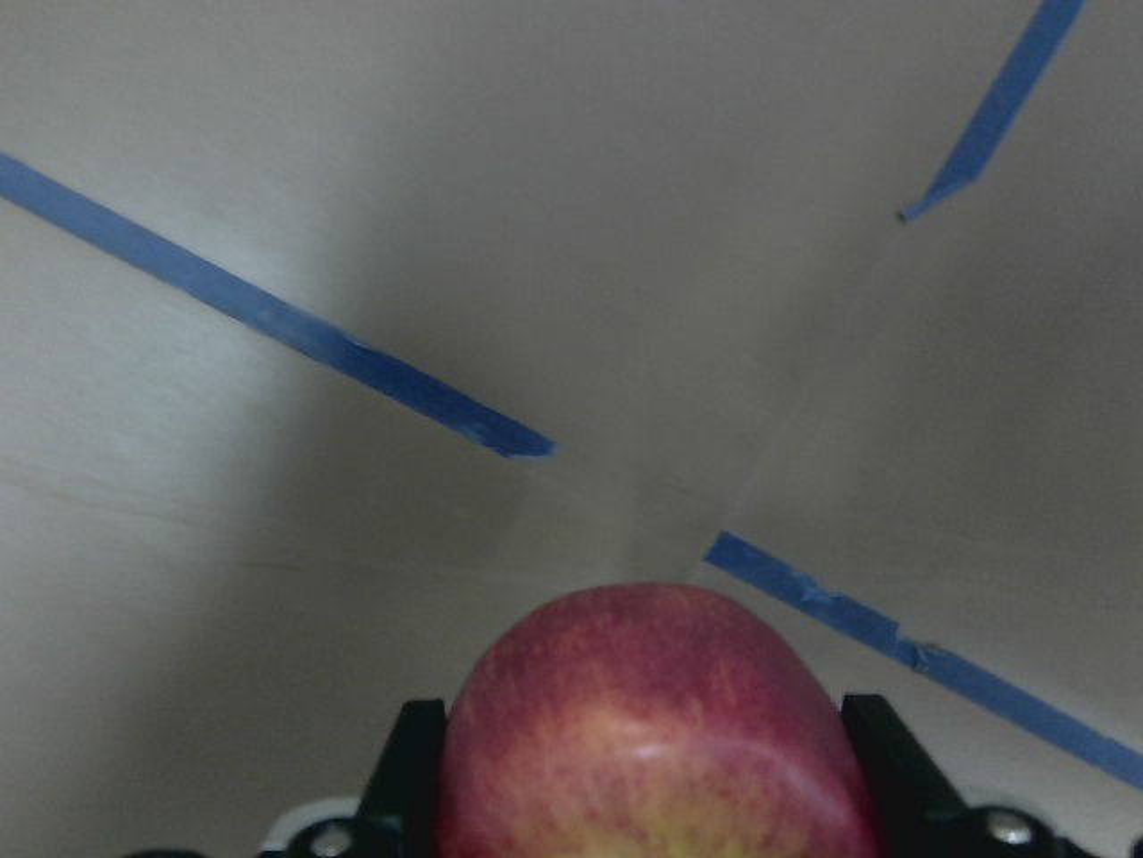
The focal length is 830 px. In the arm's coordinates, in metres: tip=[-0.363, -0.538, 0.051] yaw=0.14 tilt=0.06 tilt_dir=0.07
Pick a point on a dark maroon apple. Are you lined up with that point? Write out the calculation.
Dark maroon apple: at (640, 723)
Spot straight below the gripper: (640, 729)
Gap right in the picture ≈ -0.003 m
Gap up in the picture ≈ 0.010 m
Picture right, in the arm's axes = (cos(yaw), sin(yaw)) = (cos(0.14), sin(0.14)) = (0.990, 0.140)
Picture up, in the arm's axes = (-sin(yaw), cos(yaw)) = (-0.140, 0.990)
Move = gap right × picture right + gap up × picture up = -0.003 × (0.990, 0.140) + 0.010 × (-0.140, 0.990) = (-0.004, 0.009) m
New position = tip + move = (-0.363, -0.538) + (-0.004, 0.009) = (-0.367, -0.529) m
Length of the move = √((-0.004)² + 0.009²) = 0.010 m
Lined up (within 0.02 m)? 0.010 < 0.02, so yes
